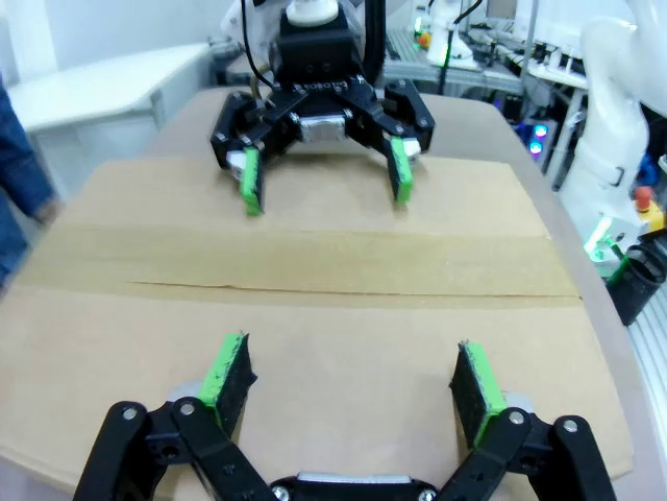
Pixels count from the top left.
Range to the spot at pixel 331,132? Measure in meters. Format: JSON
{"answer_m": 0.252}
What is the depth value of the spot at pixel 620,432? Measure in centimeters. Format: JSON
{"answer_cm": 11.8}
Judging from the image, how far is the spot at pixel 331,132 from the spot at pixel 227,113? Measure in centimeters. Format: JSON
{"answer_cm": 7.5}
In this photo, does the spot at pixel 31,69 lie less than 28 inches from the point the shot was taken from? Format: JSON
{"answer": false}
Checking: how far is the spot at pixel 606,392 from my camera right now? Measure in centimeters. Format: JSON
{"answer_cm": 13.2}
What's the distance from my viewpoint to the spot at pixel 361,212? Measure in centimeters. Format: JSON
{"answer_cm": 23.2}
